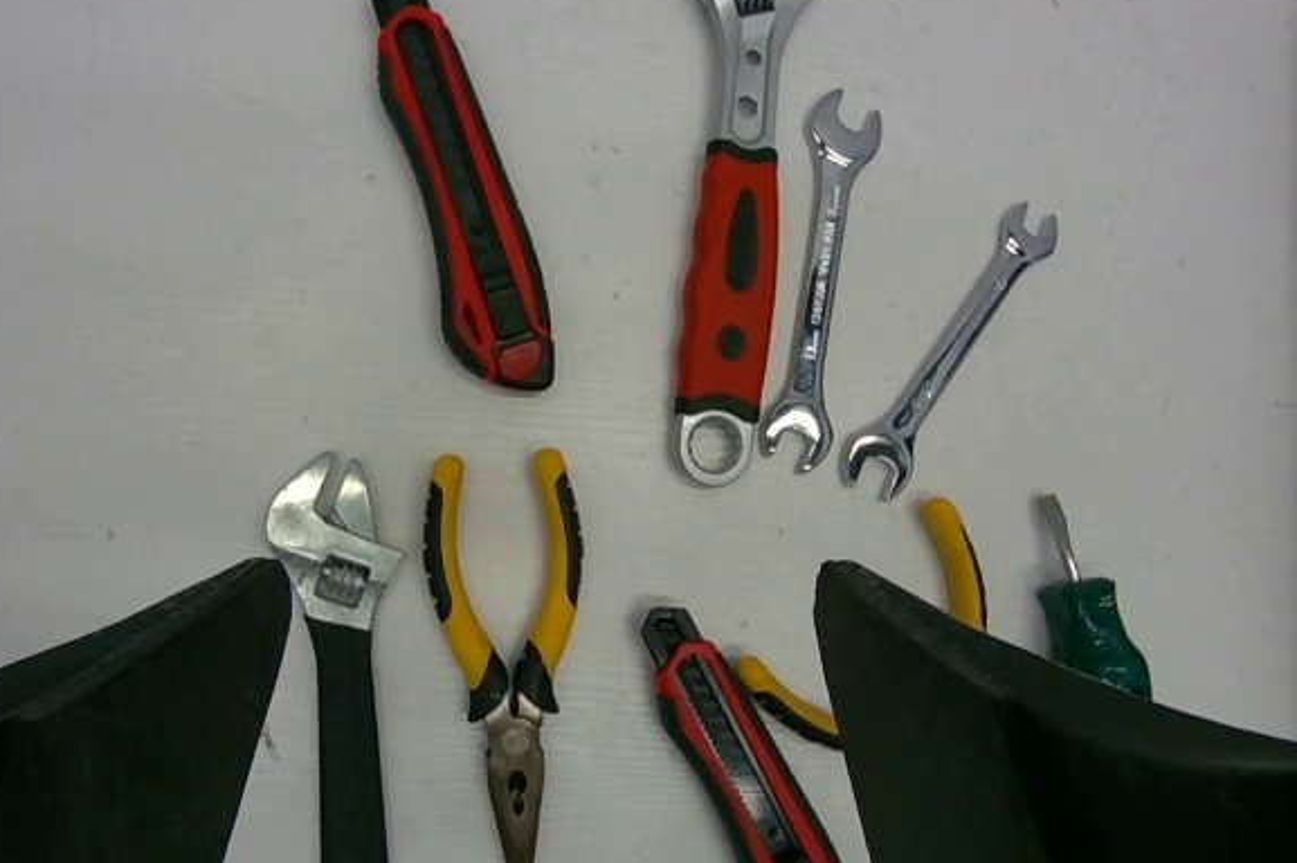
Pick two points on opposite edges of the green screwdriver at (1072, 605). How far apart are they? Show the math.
Actual size: about 2.9 cm
Opposite edges: (1044, 617), (1114, 588)
Apparent size = sqrt((1114 - 1044)^2 + (617 - 588)^2) = 76 px
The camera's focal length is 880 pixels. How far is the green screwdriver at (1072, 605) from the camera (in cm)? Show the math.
Depth = focal length * actual size / apparent size = 880 * 2.9 / 76 = 33.6 cm
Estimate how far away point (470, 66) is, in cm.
33.4
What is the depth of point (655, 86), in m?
0.347
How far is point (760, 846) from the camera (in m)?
0.326
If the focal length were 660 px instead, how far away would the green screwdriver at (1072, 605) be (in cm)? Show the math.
Depth = focal length * actual size / apparent size = 660 * 2.9 / 76 = 25.2 cm
